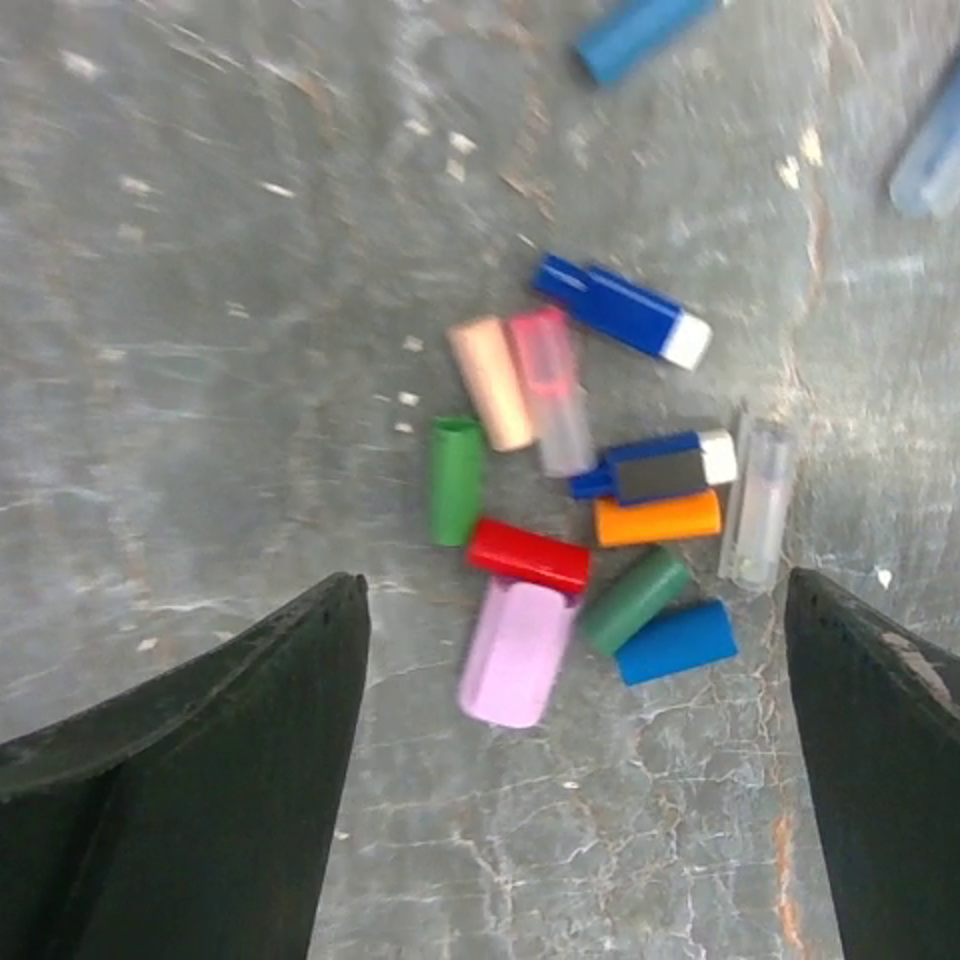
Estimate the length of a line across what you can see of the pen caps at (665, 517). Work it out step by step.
True size ≈ 3.2 cm
Opposite edges: (594, 524), (721, 512)
Size in pixels = √((721 − 594)² + (524 − 512)²) = 128 px
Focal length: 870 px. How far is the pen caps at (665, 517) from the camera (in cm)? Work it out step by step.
Distance = focal length × true size / size in pixels = 870 × 3.2 / 128 = 21.8 cm
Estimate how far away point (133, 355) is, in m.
0.208
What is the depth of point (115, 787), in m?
0.069
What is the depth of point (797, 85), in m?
0.190
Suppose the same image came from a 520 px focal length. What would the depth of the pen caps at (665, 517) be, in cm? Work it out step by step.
Distance = focal length × true size / size in pixels = 520 × 3.2 / 128 = 13.0 cm
